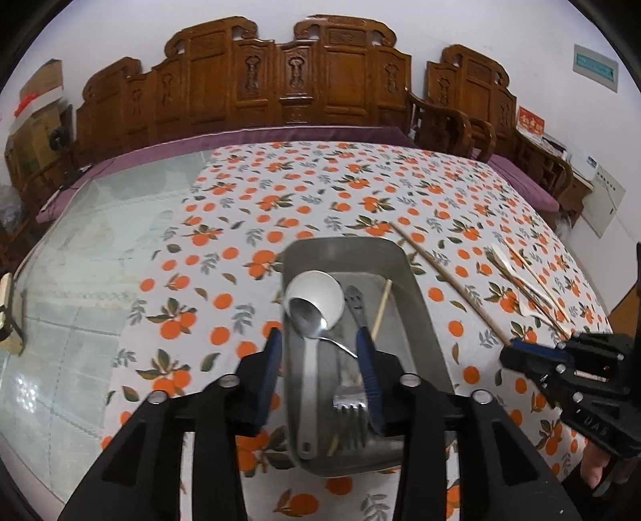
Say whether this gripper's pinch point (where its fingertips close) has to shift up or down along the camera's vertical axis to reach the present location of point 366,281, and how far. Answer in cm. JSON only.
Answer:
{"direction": "up", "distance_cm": 2.5}

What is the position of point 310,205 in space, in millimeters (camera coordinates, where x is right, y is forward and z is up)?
(-15, 377, 105)

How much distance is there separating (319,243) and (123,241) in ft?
1.13

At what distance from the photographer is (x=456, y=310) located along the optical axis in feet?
0.84

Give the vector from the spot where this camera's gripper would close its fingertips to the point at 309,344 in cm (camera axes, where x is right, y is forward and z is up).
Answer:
(-0.9, 7.6, -2.7)

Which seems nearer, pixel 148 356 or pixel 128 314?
pixel 148 356

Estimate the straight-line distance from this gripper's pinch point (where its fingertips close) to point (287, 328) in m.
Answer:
0.09

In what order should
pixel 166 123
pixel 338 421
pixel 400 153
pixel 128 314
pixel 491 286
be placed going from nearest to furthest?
1. pixel 338 421
2. pixel 128 314
3. pixel 491 286
4. pixel 400 153
5. pixel 166 123

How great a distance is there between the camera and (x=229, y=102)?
37.83 inches

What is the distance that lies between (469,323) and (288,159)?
0.47 metres

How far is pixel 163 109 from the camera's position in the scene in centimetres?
91.0

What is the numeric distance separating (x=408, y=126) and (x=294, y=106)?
1.906 feet

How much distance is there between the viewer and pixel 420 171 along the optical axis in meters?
0.50

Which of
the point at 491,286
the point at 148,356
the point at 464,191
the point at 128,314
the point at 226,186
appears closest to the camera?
the point at 148,356

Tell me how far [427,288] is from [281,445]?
23.2 cm

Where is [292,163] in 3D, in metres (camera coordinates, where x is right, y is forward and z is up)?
(-0.058, 0.485, 0.232)

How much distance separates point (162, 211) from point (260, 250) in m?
0.23

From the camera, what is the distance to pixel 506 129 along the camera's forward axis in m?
1.03

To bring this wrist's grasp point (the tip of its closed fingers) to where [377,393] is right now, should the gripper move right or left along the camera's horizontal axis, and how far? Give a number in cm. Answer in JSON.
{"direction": "right", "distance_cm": 2.0}

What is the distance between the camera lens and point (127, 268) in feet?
0.93

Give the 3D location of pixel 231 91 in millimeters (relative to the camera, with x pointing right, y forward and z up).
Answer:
(-445, 929, 908)

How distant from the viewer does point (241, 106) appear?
3.219 feet

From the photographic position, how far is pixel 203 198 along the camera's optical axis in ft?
1.28

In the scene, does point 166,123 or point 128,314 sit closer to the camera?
point 128,314

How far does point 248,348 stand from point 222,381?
0.15 metres

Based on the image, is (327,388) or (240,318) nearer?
(327,388)

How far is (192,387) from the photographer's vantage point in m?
0.19
